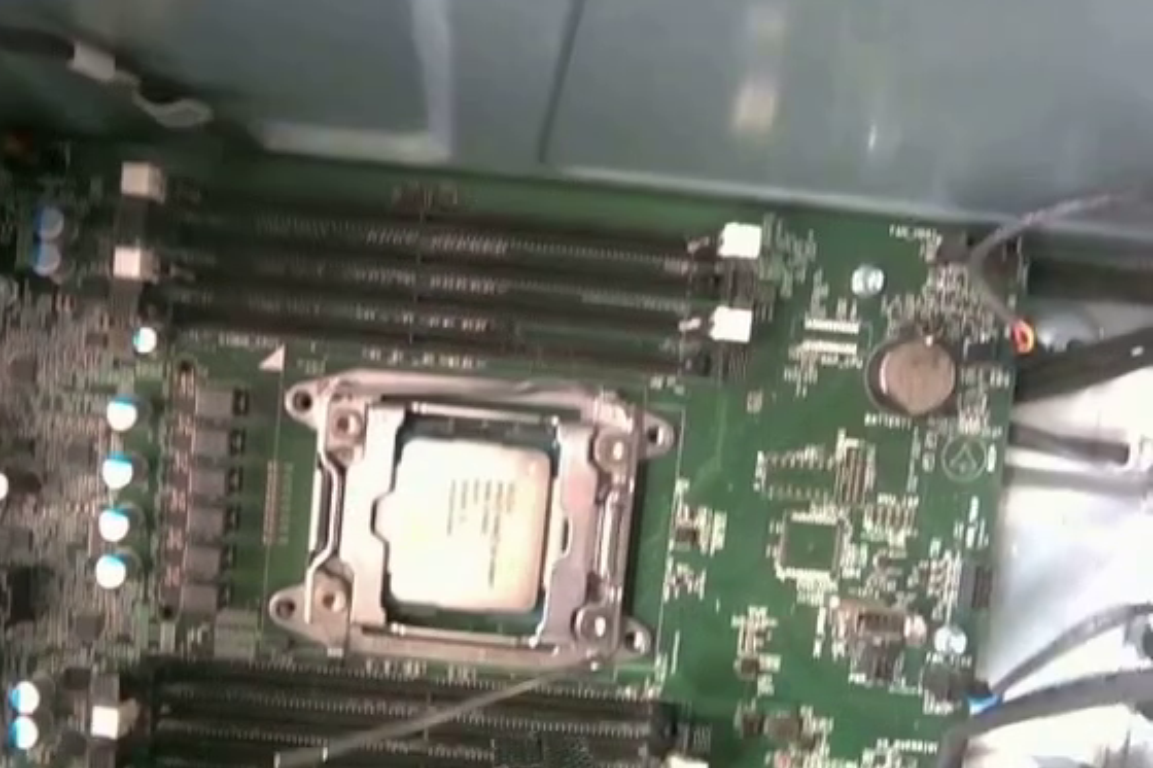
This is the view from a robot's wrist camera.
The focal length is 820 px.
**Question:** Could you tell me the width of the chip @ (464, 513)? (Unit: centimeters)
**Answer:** 4.5 cm

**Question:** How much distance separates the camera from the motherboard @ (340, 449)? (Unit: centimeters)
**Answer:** 21.8 cm

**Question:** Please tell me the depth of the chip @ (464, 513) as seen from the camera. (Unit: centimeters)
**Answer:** 21.5 cm

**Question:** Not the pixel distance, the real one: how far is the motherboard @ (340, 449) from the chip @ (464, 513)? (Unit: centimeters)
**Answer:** 3.7 cm

